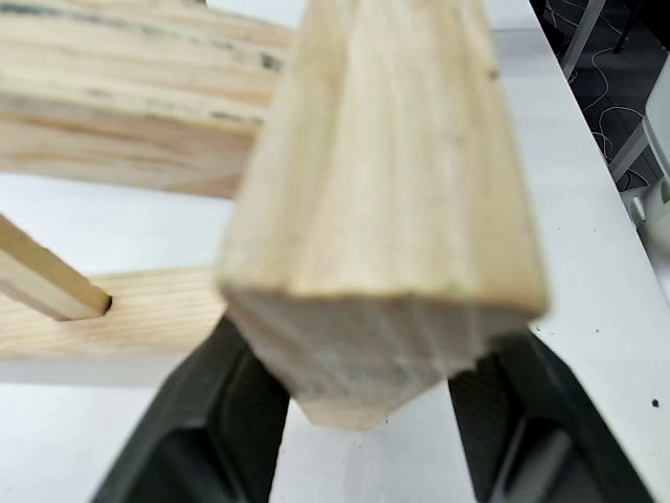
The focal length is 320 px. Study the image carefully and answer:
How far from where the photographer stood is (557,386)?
0.062m

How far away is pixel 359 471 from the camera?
0.430 feet

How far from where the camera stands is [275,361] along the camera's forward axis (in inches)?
2.41

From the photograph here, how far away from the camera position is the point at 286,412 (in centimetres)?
8.0
